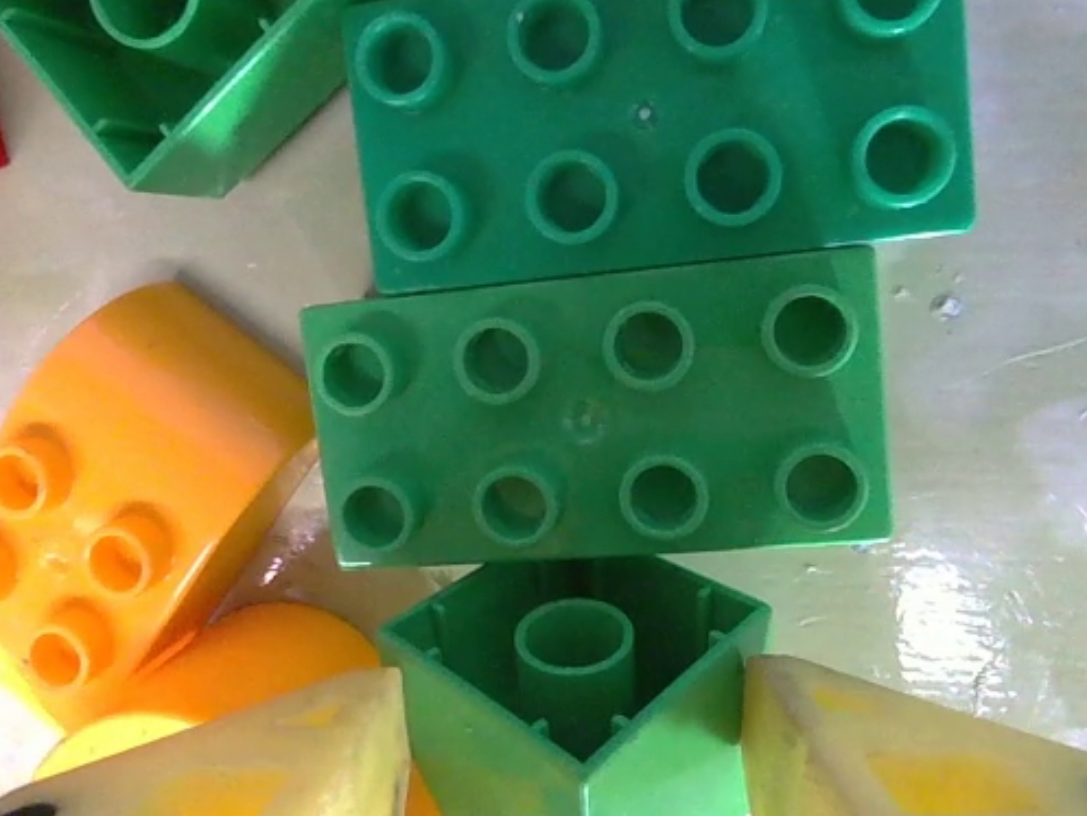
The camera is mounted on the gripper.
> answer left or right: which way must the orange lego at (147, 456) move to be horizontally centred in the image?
Right.
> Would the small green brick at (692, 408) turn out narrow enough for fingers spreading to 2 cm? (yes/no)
No.
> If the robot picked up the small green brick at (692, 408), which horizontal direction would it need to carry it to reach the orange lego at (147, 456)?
Left.
